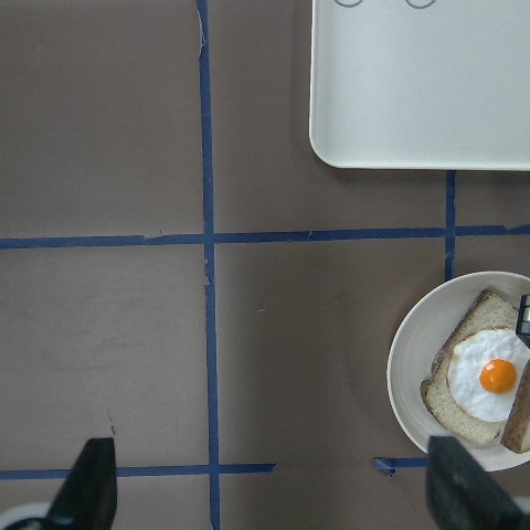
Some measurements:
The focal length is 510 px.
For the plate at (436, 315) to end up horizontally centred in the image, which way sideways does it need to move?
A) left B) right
A) left
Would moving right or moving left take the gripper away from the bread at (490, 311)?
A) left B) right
A) left
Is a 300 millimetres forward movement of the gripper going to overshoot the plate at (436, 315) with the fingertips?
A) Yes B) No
B) No
